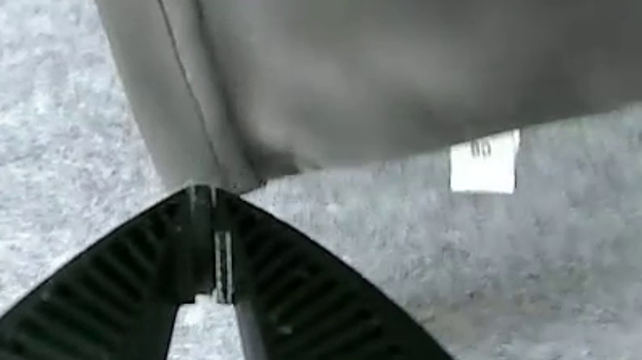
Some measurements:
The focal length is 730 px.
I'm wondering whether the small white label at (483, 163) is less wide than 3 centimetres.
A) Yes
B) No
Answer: A
